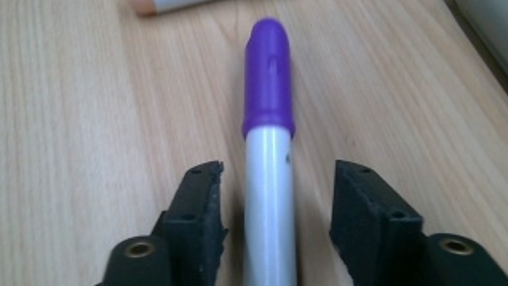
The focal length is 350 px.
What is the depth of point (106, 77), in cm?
13.0
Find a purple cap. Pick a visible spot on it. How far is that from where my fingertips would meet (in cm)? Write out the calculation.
Where the fingertips would meet: pixel (276, 185), depth ≈ 11.2 cm
Purple cap: pixel (267, 53), depth ≈ 11.8 cm
Ahead = object depth - fingertip depth = 11.8 - 11.2 = 0.6 cm
Right of the fingertips ≈ -0.2 cm
Down from the fingertips ≈ -4.4 cm
Distance = √(ahead² + right² + down²) = √(0.6² + (-0.2)² + (-4.4)²) = 4.4 cm
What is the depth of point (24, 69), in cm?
13.0
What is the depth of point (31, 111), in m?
0.12
